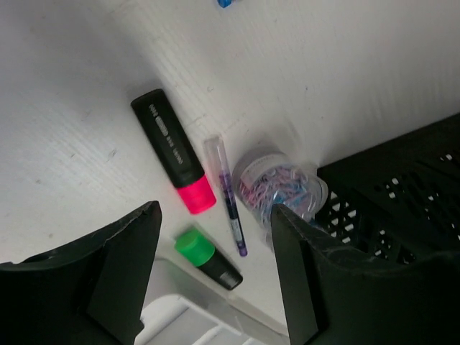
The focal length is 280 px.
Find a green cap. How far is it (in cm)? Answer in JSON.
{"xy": [194, 246], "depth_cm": 25.0}
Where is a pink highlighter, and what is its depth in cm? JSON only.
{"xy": [152, 108], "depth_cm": 18.1}
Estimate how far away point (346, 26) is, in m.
0.218
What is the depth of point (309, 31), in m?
0.207
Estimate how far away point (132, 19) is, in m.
0.162
